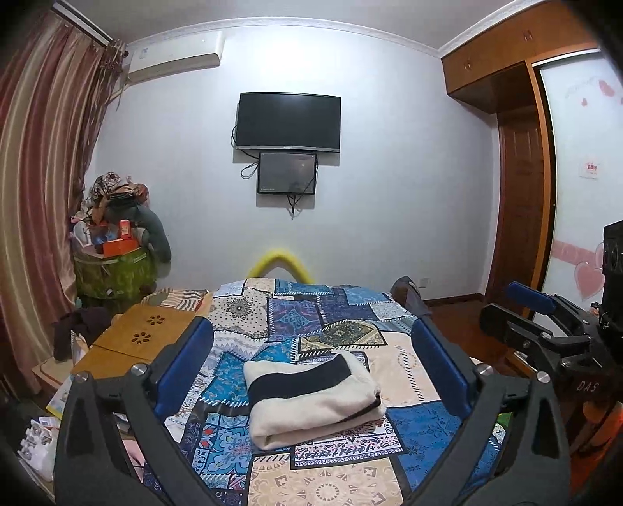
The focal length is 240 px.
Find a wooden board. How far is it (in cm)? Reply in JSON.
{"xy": [136, 338], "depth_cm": 61.3}
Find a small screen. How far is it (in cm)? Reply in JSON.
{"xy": [287, 173], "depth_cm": 155.0}
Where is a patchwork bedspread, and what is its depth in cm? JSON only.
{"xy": [342, 311], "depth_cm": 90.1}
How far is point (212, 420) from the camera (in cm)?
35.5
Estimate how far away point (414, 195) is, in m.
1.807
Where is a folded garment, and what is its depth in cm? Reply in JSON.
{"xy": [311, 397], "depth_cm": 32.5}
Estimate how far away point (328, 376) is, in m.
0.390
